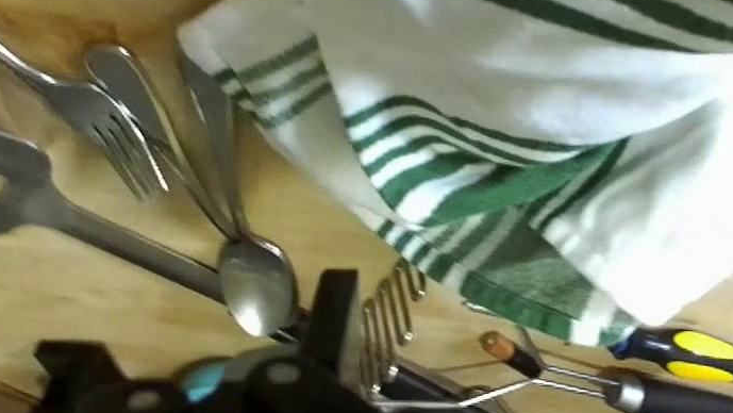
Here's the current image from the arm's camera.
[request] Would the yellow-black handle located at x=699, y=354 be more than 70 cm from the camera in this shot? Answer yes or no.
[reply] No
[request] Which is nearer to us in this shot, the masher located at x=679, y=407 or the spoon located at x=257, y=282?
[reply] spoon
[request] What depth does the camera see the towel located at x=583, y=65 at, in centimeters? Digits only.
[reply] 25.3
